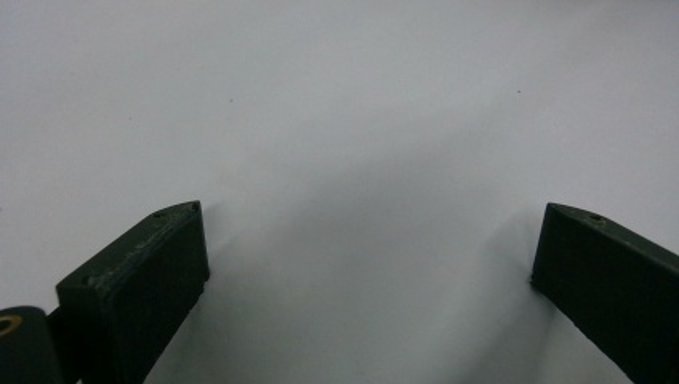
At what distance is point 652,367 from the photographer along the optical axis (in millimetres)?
63

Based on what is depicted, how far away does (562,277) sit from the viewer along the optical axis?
0.081 meters

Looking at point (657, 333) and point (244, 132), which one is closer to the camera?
point (657, 333)

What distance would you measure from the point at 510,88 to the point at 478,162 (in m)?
0.037

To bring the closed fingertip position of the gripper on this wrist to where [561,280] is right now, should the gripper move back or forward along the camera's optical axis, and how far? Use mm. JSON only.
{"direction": "back", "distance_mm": 32}

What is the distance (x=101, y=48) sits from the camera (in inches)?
5.50

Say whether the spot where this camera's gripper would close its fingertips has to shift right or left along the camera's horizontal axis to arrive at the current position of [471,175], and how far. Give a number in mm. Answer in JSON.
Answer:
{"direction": "right", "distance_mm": 35}

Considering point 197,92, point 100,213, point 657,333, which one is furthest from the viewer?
point 197,92

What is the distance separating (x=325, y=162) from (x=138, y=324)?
2.91 inches

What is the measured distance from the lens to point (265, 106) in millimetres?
128

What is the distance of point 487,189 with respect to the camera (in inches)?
4.53

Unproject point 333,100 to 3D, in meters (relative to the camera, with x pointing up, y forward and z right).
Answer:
(0.034, 0.129, -0.002)

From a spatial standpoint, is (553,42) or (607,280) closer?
(607,280)

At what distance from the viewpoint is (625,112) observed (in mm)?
129

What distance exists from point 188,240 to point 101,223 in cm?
5.2

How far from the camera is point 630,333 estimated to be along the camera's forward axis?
2.62 inches

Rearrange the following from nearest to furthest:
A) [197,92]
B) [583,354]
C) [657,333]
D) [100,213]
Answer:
[657,333], [583,354], [100,213], [197,92]

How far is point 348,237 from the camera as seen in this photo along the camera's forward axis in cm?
10.8

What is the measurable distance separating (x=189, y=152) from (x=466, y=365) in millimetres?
108

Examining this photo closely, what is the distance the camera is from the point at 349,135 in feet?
0.403

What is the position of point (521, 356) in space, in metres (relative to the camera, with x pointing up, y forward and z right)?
(-0.045, 0.094, 0.050)

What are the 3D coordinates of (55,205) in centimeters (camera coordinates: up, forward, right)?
(-0.4, 11.1, -9.1)

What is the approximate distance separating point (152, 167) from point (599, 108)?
163 millimetres

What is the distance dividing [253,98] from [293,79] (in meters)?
0.017

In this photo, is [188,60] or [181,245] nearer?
[181,245]

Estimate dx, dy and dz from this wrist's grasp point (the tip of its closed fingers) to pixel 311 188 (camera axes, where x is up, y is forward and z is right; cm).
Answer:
(0.9, 0.1, -1.9)

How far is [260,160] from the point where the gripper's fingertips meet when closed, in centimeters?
4.1
